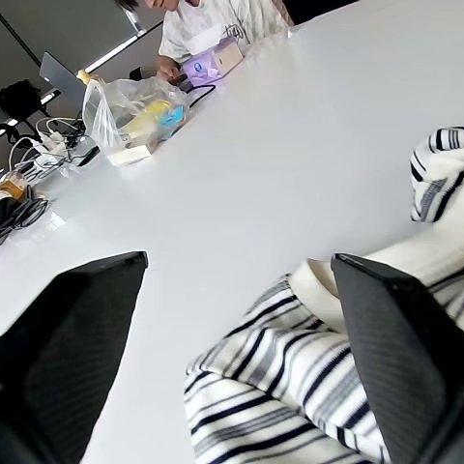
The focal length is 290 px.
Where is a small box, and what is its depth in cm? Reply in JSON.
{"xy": [214, 63], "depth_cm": 73.8}
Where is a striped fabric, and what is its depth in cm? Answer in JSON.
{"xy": [275, 395], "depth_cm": 14.1}
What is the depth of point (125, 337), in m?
0.08
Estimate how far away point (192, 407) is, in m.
0.15
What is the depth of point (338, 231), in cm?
20.8
